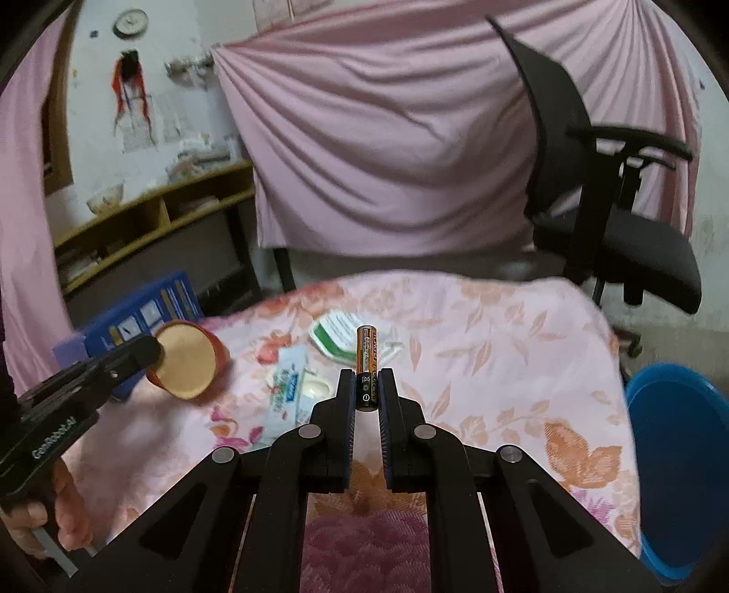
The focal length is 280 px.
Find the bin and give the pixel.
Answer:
[679,456]

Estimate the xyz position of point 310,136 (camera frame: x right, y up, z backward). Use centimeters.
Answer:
(-19.1, 63.3, -90.8)

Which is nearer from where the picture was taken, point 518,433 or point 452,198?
point 518,433

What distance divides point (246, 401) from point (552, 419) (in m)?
0.215

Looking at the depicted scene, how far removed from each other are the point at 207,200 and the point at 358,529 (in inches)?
45.46

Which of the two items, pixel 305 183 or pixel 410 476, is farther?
pixel 305 183

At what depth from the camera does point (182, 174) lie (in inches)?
35.47

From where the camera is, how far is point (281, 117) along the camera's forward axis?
89.2 centimetres

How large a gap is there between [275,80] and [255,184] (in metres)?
0.468

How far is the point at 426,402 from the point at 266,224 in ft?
3.804

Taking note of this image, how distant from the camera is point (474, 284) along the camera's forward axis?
0.823ft

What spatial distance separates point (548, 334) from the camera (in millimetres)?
185

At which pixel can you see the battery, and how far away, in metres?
(367, 365), 0.125 metres

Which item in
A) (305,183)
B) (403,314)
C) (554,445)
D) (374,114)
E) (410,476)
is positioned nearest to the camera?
(410,476)

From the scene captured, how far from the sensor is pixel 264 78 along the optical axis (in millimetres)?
814

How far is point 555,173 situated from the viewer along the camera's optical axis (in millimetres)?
420

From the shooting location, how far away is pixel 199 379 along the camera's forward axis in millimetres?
169

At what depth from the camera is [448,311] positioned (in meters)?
0.238

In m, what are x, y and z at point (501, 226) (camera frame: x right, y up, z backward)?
(0.474, 0.263, -0.840)
